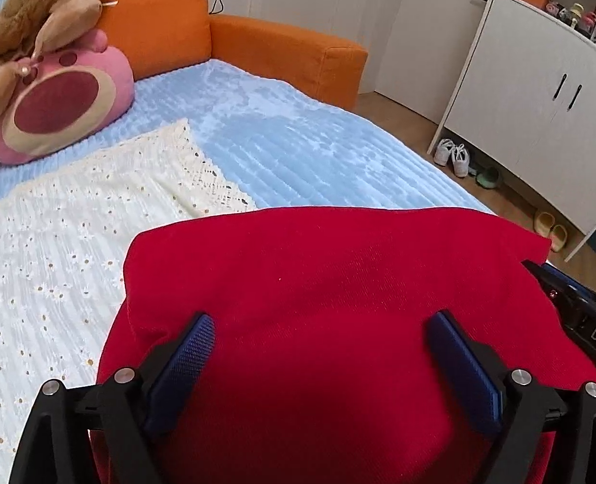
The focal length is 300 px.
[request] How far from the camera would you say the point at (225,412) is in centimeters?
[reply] about 8.3 centimeters
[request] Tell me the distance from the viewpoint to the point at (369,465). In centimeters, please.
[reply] about 6.8 centimeters
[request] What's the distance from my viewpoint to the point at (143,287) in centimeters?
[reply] about 12.2 centimeters
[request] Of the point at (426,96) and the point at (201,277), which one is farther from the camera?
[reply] the point at (426,96)
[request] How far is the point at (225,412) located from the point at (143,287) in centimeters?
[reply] about 7.0 centimeters
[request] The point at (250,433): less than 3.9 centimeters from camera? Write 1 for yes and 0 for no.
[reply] 0
